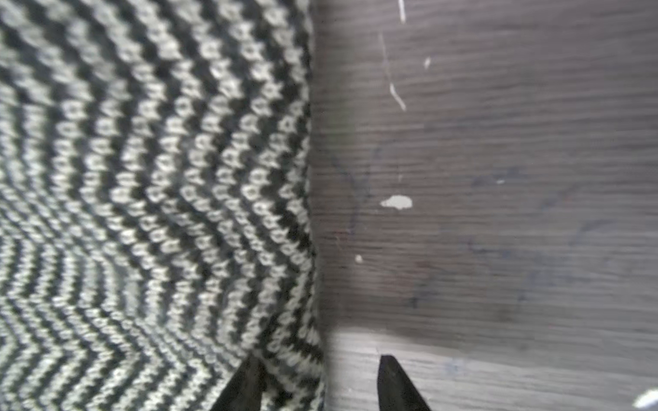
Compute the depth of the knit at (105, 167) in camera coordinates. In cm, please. 7.7 cm.
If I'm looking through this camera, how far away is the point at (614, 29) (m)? 0.068 m.
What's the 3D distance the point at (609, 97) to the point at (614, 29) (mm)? 15 mm.
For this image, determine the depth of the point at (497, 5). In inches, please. 2.8 in.
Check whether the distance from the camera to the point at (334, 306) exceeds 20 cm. No.
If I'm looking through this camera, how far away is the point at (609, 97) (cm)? 7.2 cm.
